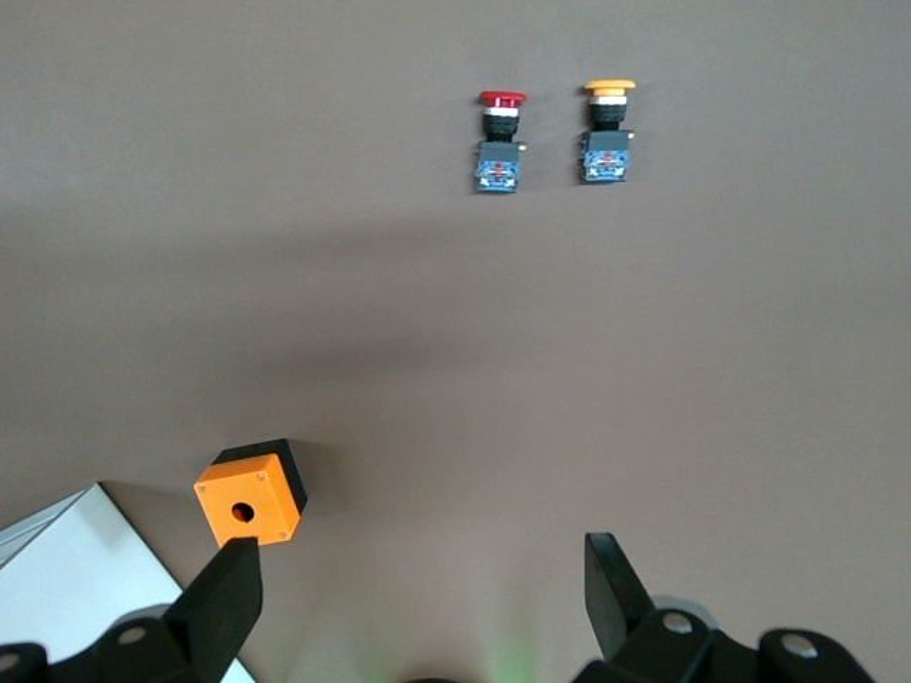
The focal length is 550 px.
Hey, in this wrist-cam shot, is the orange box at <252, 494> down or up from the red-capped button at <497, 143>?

down

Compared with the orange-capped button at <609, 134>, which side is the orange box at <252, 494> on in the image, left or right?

left

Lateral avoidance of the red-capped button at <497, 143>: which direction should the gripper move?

left

